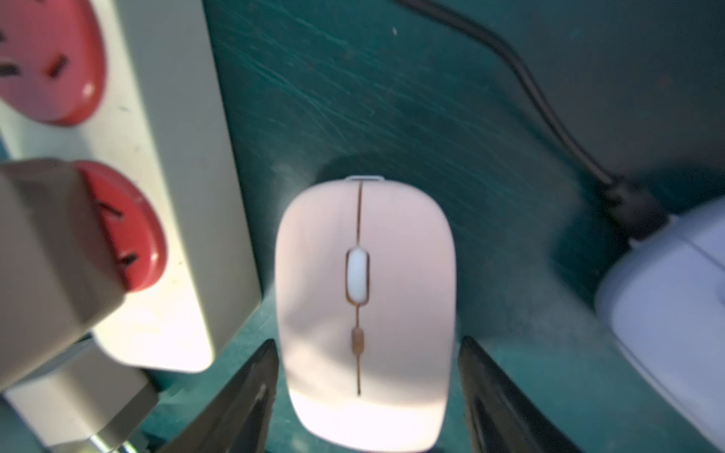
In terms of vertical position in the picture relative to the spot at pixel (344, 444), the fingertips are further up.
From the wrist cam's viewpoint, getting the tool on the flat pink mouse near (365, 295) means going up.
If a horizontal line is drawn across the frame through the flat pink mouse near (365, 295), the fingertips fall below it.
